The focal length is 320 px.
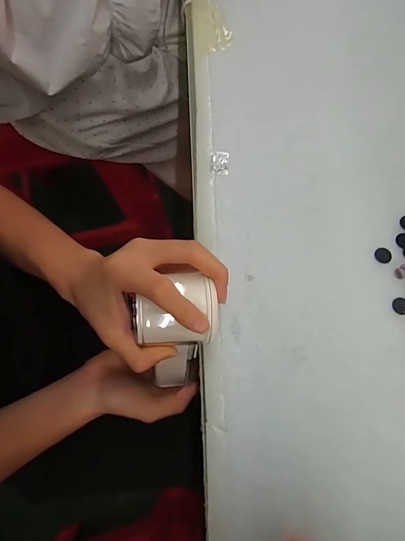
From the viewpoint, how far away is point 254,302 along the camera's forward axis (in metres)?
0.28

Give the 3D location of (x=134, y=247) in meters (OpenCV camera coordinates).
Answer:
(-0.048, -0.016, 0.228)

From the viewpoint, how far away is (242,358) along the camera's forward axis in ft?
0.86

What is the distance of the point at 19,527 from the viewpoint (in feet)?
2.53

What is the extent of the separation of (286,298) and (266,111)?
0.28 metres

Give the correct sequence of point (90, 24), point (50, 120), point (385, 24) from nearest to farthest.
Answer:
point (90, 24)
point (385, 24)
point (50, 120)

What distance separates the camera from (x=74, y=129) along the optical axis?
0.53 meters

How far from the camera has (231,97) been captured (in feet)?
1.38

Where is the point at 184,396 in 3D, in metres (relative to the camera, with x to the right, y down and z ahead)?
(-0.016, 0.121, 0.302)

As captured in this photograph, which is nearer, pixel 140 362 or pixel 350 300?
pixel 140 362

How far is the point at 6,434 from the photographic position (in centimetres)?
30.5

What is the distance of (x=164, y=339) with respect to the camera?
239 millimetres

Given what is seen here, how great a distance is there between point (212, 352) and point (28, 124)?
0.50 meters

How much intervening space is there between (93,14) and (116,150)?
252 mm

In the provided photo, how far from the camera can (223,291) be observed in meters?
0.23

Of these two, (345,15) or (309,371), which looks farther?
(345,15)

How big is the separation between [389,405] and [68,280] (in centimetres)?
28.0

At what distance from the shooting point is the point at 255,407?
253mm

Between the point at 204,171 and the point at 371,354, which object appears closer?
the point at 371,354

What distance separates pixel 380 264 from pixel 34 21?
1.448 ft

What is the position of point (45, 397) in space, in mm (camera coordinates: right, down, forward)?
(-155, 128, 318)

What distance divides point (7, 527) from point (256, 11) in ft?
3.79

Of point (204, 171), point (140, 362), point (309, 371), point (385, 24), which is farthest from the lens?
point (385, 24)
